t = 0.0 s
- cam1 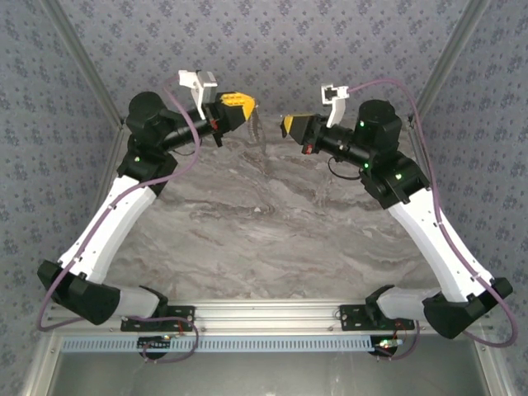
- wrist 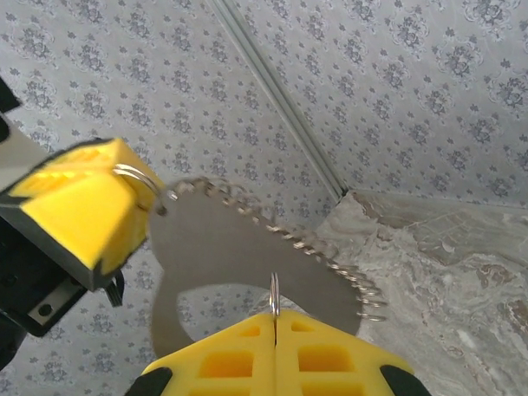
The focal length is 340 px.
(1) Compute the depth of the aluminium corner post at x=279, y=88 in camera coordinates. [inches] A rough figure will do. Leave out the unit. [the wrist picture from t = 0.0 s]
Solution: 33
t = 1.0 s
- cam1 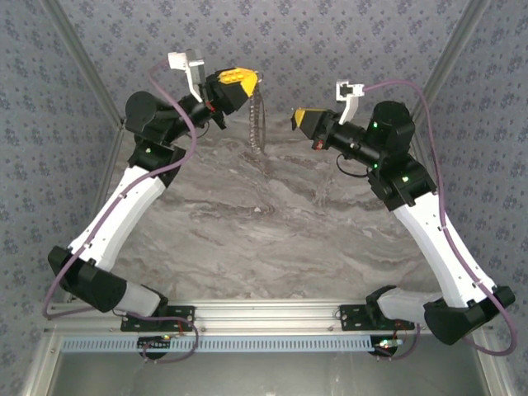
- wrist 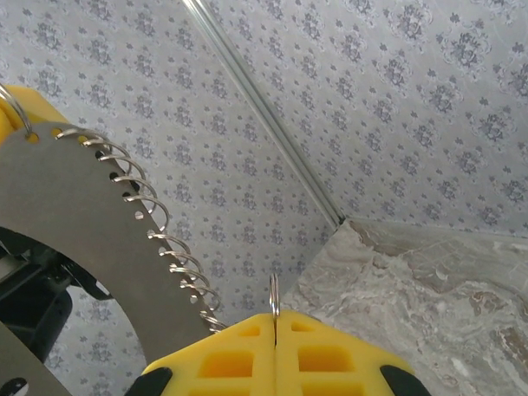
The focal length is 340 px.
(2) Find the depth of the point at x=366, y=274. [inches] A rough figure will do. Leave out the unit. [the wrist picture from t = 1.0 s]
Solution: 29
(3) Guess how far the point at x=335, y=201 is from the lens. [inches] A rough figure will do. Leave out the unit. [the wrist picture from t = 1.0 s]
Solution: 38
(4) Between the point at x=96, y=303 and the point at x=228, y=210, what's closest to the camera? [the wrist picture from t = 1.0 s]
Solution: point at x=96, y=303
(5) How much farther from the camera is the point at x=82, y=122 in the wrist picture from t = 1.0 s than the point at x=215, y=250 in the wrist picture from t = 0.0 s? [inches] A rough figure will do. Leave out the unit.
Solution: 20
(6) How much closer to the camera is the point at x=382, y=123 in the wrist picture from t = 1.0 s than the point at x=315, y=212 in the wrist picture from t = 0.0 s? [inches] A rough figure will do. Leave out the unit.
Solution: 12
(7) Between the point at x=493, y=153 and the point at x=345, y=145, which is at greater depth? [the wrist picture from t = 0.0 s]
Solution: point at x=345, y=145
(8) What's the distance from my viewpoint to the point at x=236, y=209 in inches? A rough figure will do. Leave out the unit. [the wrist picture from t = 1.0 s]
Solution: 34
